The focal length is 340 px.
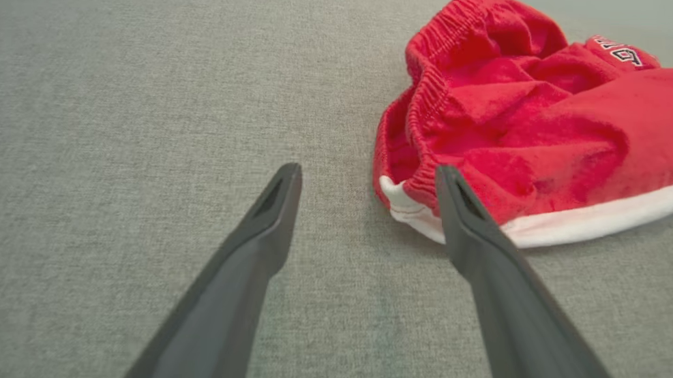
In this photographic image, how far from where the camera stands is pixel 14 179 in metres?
0.154

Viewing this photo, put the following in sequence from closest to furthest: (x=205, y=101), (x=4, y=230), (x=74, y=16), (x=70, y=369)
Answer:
(x=70, y=369) < (x=4, y=230) < (x=205, y=101) < (x=74, y=16)

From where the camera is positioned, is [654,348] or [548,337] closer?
[548,337]

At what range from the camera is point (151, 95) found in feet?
0.631

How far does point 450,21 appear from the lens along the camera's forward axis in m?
0.187

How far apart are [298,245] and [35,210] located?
0.116 meters

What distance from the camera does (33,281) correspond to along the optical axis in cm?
13.2

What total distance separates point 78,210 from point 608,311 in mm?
247

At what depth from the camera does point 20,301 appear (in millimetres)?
128

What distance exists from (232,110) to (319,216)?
0.277 feet

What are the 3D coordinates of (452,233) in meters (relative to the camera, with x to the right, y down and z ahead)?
(0.030, 0.012, 0.087)

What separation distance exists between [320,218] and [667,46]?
51.2cm

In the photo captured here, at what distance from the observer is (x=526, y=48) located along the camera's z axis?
7.71 inches

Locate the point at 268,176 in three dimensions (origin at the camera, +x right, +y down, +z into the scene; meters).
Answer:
(-0.034, -0.006, 0.170)

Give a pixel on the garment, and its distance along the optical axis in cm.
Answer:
(532, 121), 17.1 cm

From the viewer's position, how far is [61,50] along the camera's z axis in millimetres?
211

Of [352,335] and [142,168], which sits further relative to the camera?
[142,168]

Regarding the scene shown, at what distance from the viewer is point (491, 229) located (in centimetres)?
7.8
